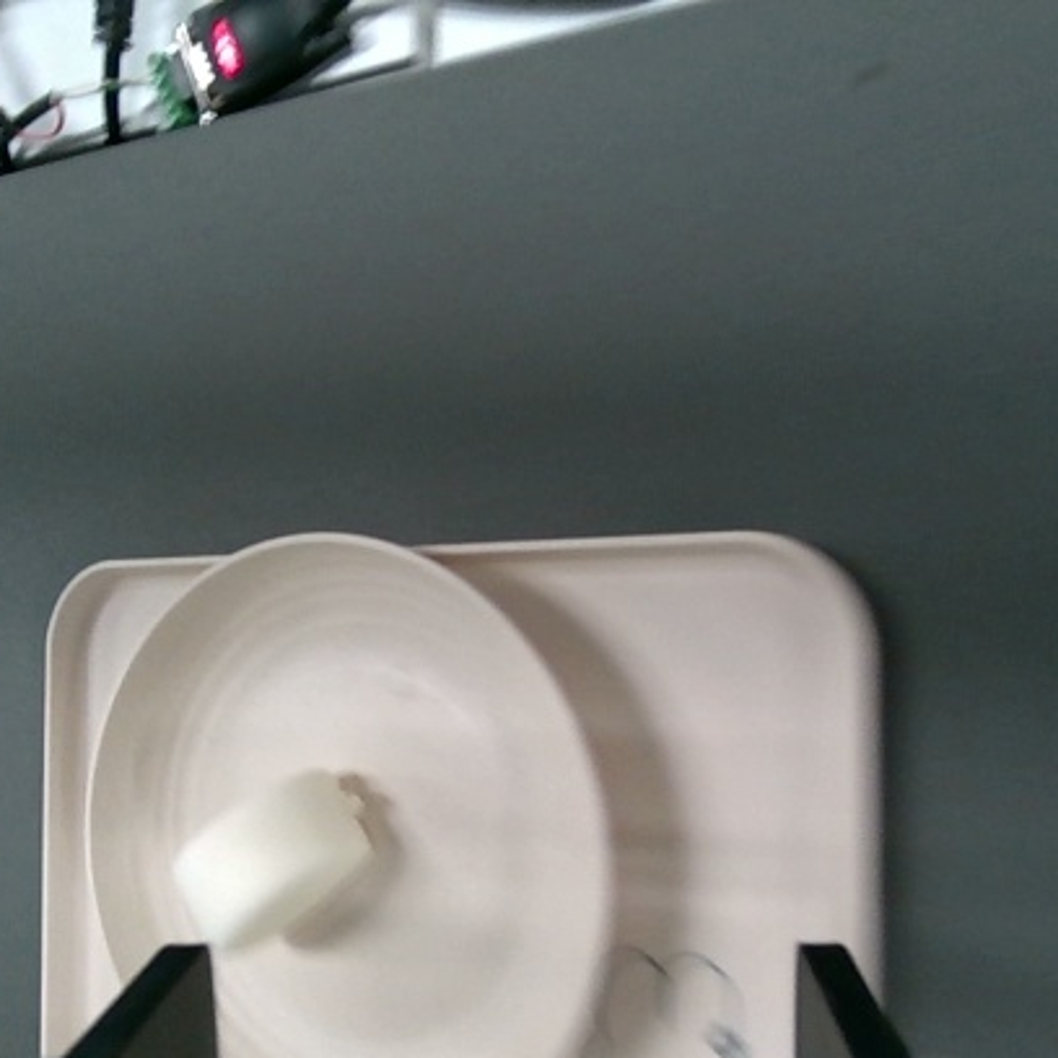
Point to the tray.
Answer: [755, 672]
